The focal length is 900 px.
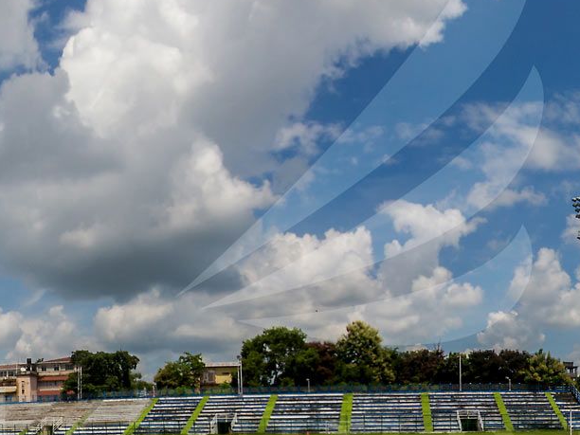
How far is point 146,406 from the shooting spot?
72213mm

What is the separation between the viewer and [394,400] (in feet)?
218

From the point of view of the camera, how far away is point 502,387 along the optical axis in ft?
250

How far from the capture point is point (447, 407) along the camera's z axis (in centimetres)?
6319

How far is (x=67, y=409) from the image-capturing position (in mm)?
74450
